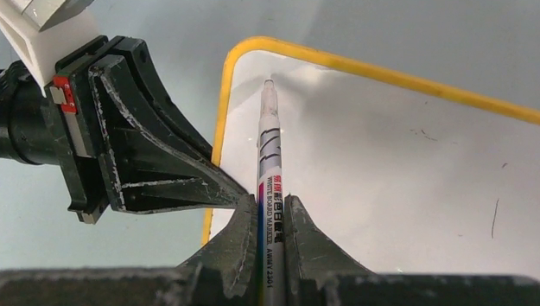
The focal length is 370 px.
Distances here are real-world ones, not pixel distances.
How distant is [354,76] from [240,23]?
230mm

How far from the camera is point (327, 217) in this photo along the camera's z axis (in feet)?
0.81

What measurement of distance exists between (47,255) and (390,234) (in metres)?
0.30

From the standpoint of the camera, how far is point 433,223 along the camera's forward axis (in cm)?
23.4

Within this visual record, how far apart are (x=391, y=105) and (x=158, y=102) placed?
0.13 m

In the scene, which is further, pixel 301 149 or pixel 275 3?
pixel 275 3

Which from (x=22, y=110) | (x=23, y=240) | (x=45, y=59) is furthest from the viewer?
(x=23, y=240)

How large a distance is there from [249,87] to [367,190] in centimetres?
9.6

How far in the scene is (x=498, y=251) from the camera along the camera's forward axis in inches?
9.38

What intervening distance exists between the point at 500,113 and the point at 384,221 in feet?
0.32

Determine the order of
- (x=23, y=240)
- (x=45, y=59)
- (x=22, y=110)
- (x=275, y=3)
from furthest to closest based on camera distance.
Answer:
(x=275, y=3) → (x=23, y=240) → (x=22, y=110) → (x=45, y=59)

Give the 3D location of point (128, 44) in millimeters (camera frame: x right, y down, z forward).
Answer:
(-81, -62, 214)

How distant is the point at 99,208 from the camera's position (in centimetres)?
22.9

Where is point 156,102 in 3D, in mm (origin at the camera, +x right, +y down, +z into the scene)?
(-67, -30, 223)

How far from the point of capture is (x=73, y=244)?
1.113 ft

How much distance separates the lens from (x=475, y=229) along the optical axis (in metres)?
0.23

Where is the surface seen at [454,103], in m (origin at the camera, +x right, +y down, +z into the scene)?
(0.091, -0.025, 0.182)

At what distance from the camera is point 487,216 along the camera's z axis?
22.2 centimetres

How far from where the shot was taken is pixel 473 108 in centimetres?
18.2

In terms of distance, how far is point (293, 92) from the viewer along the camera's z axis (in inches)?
7.68

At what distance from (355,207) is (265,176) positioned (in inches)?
4.59

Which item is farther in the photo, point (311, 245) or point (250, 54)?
point (250, 54)
